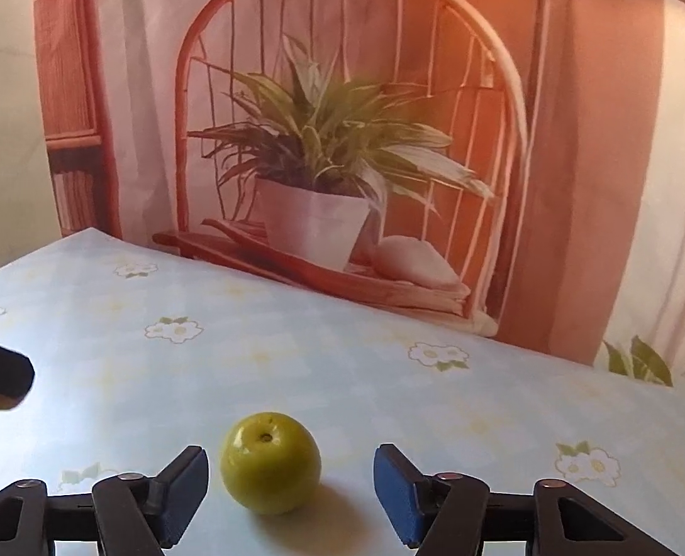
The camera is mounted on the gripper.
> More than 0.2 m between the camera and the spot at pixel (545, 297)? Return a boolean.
true
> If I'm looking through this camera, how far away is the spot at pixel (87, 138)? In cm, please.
61.4 cm
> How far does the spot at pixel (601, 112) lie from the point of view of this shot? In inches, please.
13.4 in
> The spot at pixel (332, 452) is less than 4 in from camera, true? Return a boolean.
false
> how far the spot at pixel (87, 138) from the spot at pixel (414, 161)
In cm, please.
49.3 cm
